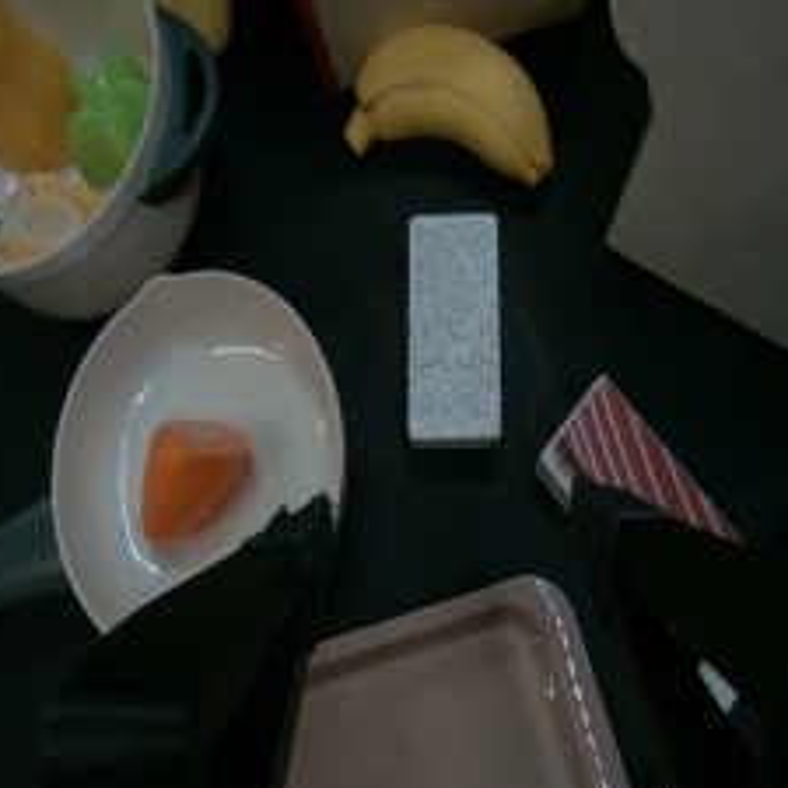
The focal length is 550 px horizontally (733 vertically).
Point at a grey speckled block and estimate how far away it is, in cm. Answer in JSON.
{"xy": [453, 327], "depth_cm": 19.7}
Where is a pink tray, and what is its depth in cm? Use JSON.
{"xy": [464, 754], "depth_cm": 18.6}
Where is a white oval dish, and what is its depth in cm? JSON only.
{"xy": [278, 355], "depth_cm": 20.5}
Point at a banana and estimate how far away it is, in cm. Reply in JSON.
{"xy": [453, 96], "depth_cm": 20.0}
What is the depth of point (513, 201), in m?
0.22
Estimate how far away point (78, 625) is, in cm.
19.9
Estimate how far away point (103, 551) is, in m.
0.19
